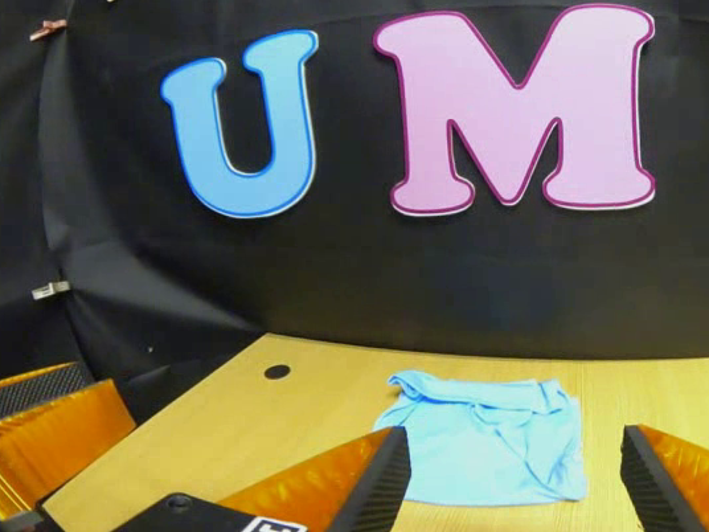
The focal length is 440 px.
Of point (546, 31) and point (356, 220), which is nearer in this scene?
point (546, 31)

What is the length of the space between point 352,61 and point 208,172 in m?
0.319

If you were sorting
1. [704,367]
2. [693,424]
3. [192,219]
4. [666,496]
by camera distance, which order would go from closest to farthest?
1. [666,496]
2. [693,424]
3. [704,367]
4. [192,219]

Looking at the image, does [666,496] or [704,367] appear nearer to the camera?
[666,496]

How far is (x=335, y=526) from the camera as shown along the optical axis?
0.091m

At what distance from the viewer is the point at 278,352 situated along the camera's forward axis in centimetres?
88.0

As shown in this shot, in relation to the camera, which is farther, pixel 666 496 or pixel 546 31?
pixel 546 31

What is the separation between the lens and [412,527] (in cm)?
39.3

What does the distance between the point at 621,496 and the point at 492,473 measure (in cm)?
15.7

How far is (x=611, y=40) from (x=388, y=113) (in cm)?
30.7

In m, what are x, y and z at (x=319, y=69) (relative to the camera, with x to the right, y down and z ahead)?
(-0.071, -0.306, 0.546)

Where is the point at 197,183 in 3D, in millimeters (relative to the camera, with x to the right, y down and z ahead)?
(-284, -151, 697)

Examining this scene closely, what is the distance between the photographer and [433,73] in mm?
482

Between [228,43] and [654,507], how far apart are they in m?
0.766

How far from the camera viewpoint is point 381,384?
27.58 inches

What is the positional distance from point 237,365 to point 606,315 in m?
0.710

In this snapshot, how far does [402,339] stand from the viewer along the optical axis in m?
0.760

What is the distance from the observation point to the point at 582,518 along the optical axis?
1.092 ft

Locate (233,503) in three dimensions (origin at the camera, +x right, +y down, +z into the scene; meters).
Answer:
(-0.042, 0.074, 0.101)

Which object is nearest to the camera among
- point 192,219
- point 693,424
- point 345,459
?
point 345,459

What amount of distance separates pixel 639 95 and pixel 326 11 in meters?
0.446

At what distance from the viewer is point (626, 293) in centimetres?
52.0

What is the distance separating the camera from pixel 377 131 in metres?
0.553
